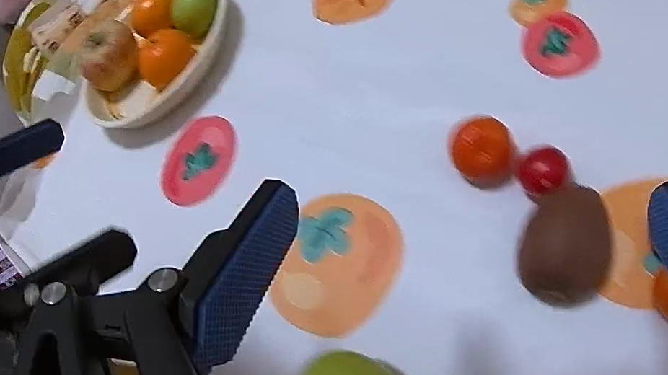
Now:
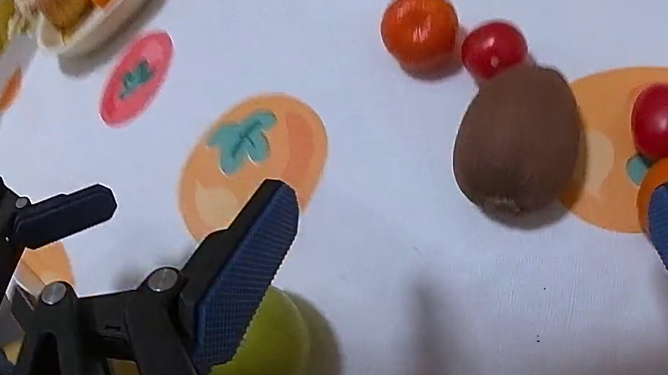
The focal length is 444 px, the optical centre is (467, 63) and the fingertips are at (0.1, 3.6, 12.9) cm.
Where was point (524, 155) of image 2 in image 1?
[573, 260]
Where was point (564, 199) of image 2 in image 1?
[596, 285]
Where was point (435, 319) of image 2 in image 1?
out of view
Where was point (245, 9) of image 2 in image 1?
[307, 107]
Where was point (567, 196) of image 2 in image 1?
[599, 283]
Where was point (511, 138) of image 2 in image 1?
[563, 248]
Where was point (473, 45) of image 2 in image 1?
[527, 167]
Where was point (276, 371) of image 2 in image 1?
out of view
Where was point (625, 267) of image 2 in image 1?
[642, 335]
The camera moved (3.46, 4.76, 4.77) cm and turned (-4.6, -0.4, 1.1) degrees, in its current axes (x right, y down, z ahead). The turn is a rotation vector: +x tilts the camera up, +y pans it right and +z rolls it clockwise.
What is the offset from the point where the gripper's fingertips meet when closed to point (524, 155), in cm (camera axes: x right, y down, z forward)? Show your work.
Same point in image 1: (573, 260)
Lens distortion: too large to triangulate
Depth ≈ 15.9 cm
Right of the camera = (x - centre x) · depth / focal length = (524 - 467) · 15.9 / 444 = 2.0 cm
Down from the camera = (y - centre y) · depth / focal length = (155 - 63) · 15.9 / 444 = 3.3 cm
Offset = (right, down, depth) - fingertips = (2.0, 3.3, 15.9) - (0.1, 3.6, 12.9) = (1.9, -0.3, 3.0) cm
Between the fingers? no
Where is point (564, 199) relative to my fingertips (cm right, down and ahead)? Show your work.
Same point in image 1: (596, 285)
Lens distortion: too large to triangulate
Depth ≈ 18.0 cm
Right of the camera ≈ 4.1 cm
Down from the camera ≈ 5.8 cm
Offset = (right, down, depth) - fingertips = (4.1, 5.8, 18.0) - (0.1, 3.6, 12.9) = (4.0, 2.2, 5.1) cm
Between the fingers? no
